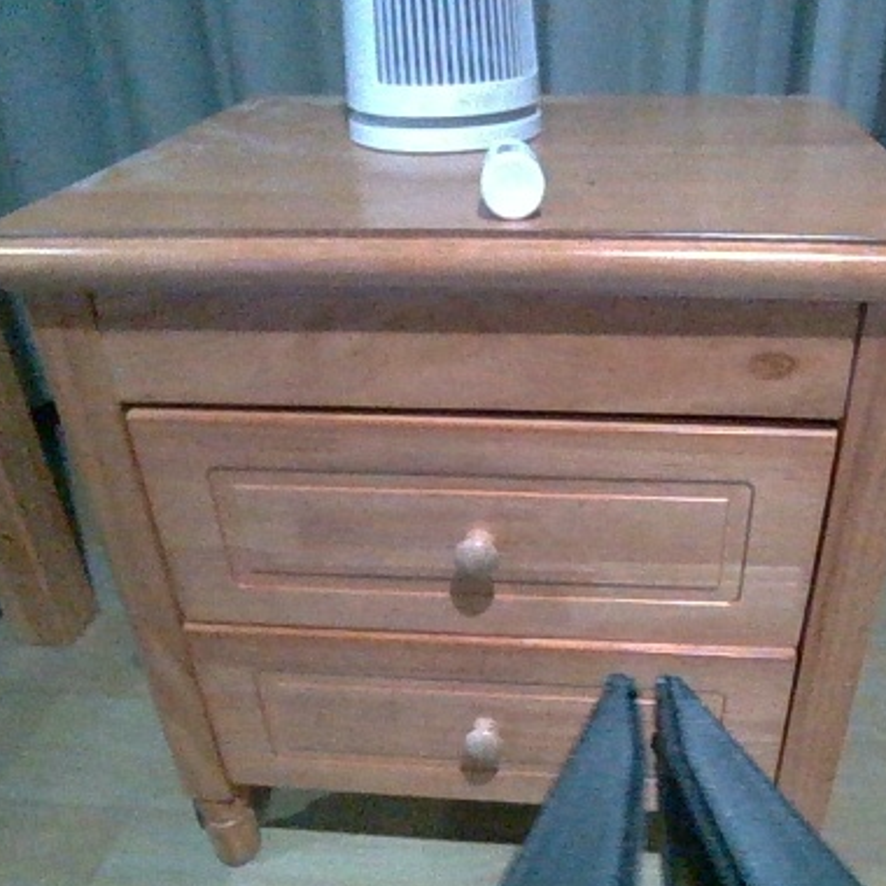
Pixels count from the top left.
Relative to the hand, does the knob at <474, 553> fall on the left or right?
Left.
How far must I push the gripper forward so the fingertips line up with the knob at <474, 553>?
Roughly 37.3 cm.
